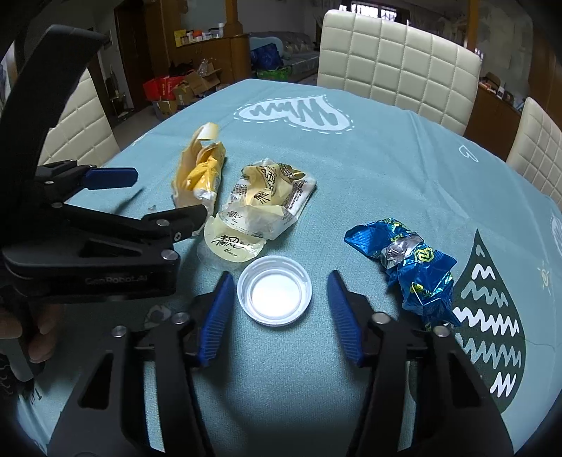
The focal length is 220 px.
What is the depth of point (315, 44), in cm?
382.8
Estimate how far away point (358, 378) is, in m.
0.089
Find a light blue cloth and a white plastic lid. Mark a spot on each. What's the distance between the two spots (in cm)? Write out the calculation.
Light blue cloth: pixel (283, 391), depth ≈ 8.8 cm
White plastic lid: pixel (274, 288), depth ≈ 11.9 cm
Gap in the image plane ≈ 5.0 cm
Depth gap = 11.9 - 8.8 = 3.1 cm
Total distance = √(gap in the image plane² + depth gap²) = √(5.0² + 3.1²) = 5.9 cm
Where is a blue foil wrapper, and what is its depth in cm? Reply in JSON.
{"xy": [420, 269], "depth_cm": 9.4}
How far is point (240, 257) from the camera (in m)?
0.129
